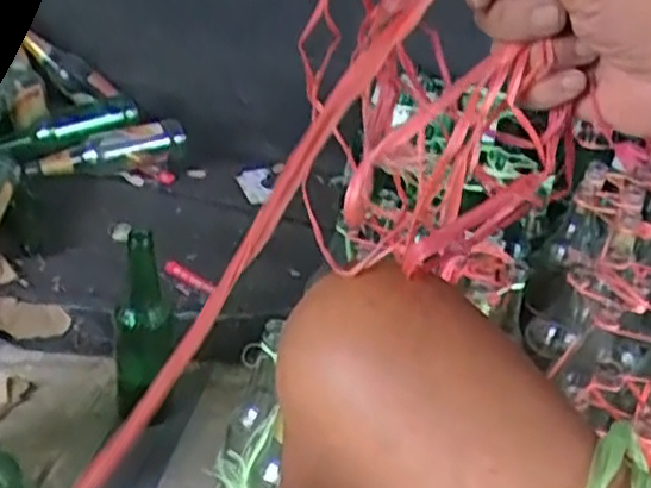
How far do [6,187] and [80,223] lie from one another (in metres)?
0.14

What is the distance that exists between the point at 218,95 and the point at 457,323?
138.7cm

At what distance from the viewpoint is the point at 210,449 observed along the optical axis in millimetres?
993

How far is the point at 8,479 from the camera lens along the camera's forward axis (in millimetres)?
754

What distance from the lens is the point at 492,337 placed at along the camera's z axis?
40.8 cm

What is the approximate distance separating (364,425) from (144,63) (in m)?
1.51

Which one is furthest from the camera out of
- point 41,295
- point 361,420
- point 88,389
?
point 41,295

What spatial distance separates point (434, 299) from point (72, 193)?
1.21 metres

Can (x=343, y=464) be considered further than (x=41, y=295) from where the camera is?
No

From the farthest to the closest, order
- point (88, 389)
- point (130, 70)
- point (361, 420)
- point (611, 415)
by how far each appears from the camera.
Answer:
point (130, 70) → point (88, 389) → point (611, 415) → point (361, 420)

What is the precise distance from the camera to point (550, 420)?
0.38 m

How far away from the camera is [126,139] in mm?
1551

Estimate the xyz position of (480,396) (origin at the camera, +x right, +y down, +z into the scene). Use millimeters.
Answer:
(73, 72, 370)

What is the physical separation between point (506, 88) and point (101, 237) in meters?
1.14

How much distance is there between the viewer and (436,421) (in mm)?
365

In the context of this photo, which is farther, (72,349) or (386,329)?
(72,349)

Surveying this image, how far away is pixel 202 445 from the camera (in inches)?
39.41

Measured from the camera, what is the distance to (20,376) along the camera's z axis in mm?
1113

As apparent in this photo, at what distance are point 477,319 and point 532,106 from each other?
12.2 cm

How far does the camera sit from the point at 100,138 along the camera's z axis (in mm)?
1530

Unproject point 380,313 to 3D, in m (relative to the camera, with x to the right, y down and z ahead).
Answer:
(0.027, 0.034, 0.389)

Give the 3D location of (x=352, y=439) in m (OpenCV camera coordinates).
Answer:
(0.013, 0.094, 0.377)

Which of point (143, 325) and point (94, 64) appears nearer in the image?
point (143, 325)
